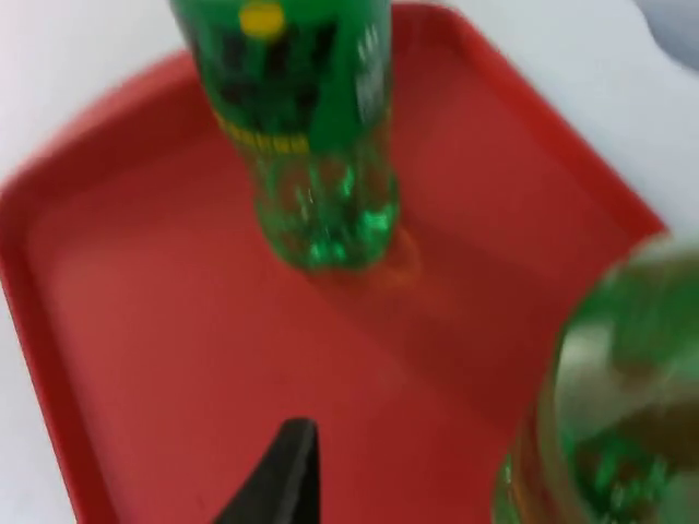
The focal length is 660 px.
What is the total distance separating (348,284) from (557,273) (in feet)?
0.283

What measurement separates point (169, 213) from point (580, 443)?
228 mm

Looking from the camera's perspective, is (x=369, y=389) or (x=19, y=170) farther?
(x=19, y=170)

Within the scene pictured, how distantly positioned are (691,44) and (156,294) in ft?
0.957

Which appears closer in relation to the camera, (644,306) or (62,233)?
(644,306)

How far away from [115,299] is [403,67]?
0.593ft

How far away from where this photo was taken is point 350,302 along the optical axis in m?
0.279

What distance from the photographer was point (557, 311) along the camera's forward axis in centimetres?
26.7

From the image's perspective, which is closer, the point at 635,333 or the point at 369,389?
the point at 635,333

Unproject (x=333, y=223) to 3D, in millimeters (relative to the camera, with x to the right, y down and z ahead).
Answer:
(-5, -21, 245)

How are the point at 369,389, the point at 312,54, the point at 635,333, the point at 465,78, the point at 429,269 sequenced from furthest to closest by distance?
the point at 465,78, the point at 429,269, the point at 369,389, the point at 312,54, the point at 635,333

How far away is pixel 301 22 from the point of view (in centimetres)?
16.1

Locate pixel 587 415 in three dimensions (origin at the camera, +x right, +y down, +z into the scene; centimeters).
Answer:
(4.7, 2.7, 13.3)

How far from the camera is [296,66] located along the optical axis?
17.2cm

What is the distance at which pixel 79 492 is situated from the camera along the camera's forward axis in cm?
24.9

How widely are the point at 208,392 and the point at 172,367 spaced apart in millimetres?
20

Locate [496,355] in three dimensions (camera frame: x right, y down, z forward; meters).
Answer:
(0.058, 0.029, 0.261)

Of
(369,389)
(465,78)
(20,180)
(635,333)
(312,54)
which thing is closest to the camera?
(635,333)

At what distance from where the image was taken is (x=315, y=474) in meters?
0.097

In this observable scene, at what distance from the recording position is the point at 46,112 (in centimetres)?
35.3

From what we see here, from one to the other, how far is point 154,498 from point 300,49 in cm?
17.2

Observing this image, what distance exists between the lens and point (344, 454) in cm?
24.9

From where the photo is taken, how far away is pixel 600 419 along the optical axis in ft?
0.430
